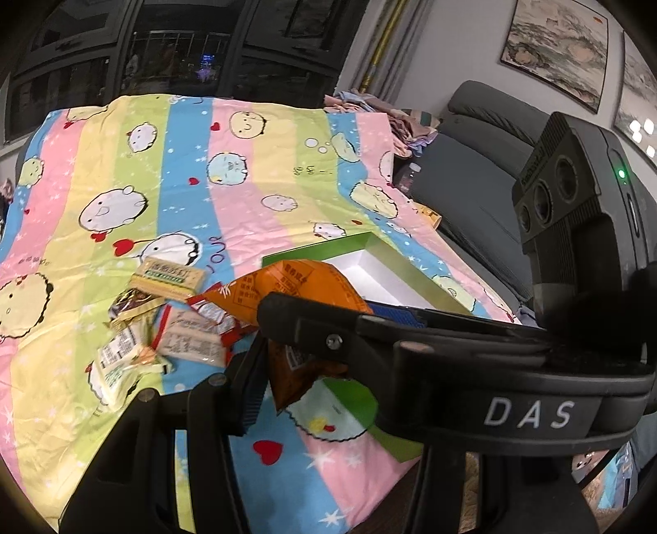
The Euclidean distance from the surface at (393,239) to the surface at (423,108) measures 108.7 centimeters.
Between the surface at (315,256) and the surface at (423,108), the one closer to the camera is the surface at (315,256).
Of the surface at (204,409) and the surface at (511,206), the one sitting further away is the surface at (511,206).
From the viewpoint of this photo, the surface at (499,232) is 66.7 centimeters away.
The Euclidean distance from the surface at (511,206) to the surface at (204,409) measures 93.3 centimeters.
